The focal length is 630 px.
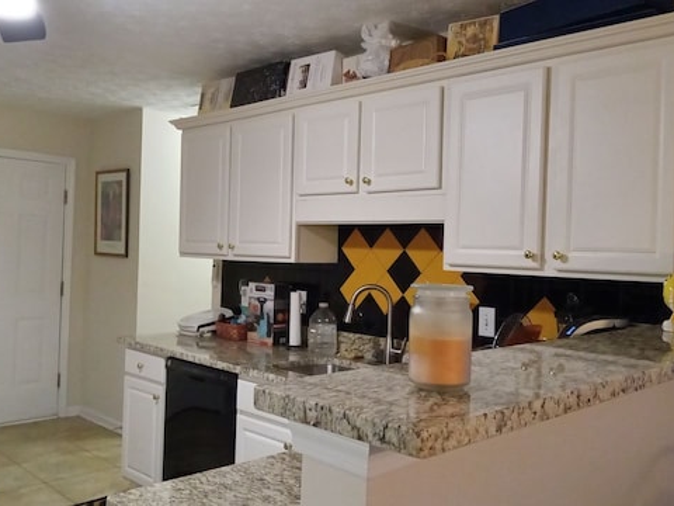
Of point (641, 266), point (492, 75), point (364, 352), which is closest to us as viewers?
point (641, 266)

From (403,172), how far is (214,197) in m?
1.37

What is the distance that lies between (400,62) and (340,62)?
0.42 meters

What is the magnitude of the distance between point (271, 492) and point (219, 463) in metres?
1.83

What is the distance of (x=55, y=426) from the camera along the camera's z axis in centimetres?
495

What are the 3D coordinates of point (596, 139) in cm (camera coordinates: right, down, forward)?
(85, -37, 203)

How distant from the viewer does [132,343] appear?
11.7ft

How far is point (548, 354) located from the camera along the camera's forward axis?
1.24m

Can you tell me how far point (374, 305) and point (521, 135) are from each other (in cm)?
131

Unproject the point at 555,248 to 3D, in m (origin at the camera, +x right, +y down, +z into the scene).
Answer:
(0.75, -0.02, 2.13)

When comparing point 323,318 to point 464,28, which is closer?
point 464,28

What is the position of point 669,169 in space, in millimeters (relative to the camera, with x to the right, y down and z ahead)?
(1016, -256, 1881)

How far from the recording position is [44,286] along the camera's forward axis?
5.10 m

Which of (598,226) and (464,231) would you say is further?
(464,231)

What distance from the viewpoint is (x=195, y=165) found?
3.71 metres

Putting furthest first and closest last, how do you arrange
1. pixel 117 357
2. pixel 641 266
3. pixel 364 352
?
1. pixel 117 357
2. pixel 364 352
3. pixel 641 266

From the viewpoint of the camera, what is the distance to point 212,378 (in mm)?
3001

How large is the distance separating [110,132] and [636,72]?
13.4 ft

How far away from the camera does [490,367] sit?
1.08 metres

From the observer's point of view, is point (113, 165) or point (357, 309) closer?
point (357, 309)

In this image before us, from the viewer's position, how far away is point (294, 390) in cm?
87

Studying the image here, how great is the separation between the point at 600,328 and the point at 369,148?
1254 mm

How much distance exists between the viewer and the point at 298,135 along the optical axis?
3099 millimetres
